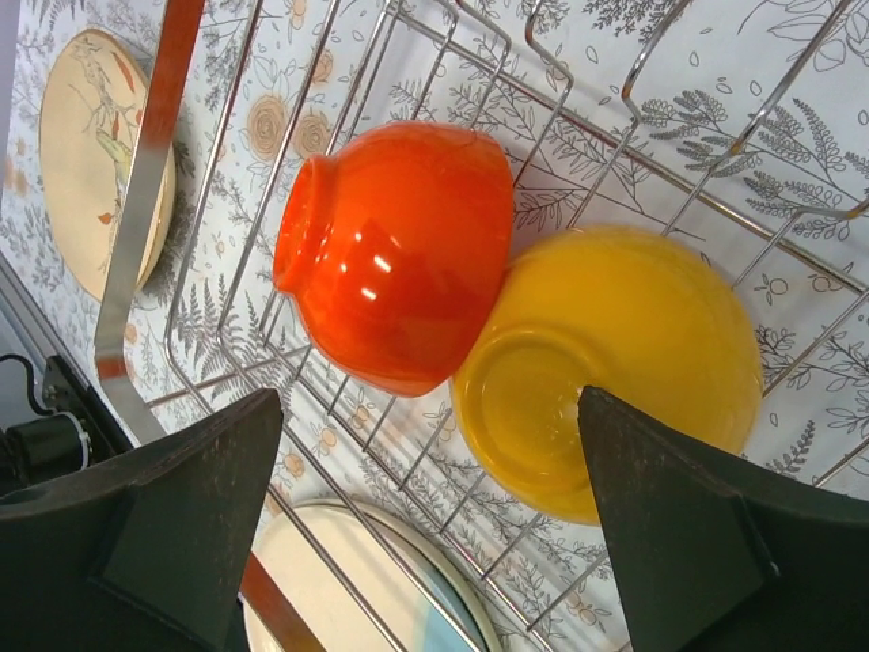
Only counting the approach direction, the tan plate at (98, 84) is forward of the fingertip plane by 33.5 centimeters.
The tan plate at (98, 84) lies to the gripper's left.
